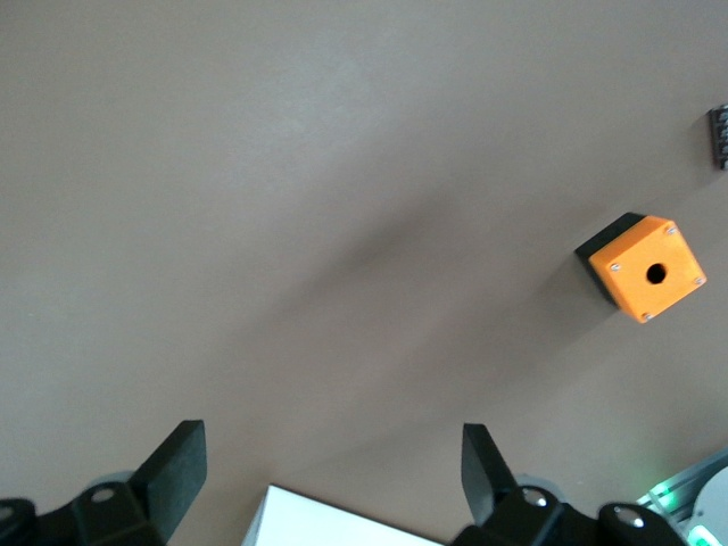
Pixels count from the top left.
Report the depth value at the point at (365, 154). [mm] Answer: 437mm.
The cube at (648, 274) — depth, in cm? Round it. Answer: 43cm.
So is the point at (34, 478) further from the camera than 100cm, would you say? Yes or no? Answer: No.
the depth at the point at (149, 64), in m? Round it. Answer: 0.41m.
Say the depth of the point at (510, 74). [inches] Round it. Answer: 17in.
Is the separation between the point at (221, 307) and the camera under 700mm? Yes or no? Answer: Yes.
